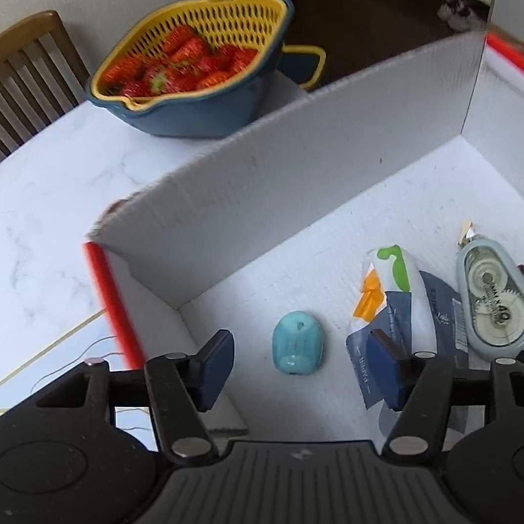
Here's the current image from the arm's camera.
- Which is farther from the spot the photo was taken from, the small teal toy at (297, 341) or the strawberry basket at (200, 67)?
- Farther: the strawberry basket
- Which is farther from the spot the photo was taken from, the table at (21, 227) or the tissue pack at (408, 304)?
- Farther: the table
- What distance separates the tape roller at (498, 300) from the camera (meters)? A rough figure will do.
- Maybe 0.20 meters.
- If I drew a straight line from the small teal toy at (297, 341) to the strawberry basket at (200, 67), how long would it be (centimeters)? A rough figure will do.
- It comes to 23 centimeters.
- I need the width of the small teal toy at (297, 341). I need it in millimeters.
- Roughly 31 millimeters.
